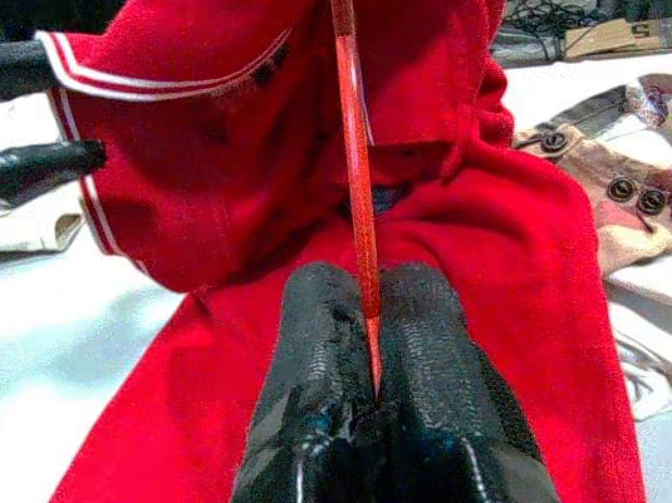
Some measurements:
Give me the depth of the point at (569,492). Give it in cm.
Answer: About 17.7 cm
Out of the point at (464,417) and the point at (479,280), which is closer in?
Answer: The point at (464,417)
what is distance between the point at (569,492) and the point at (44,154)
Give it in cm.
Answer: About 22.6 cm
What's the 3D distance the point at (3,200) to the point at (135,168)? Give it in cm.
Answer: About 5.9 cm
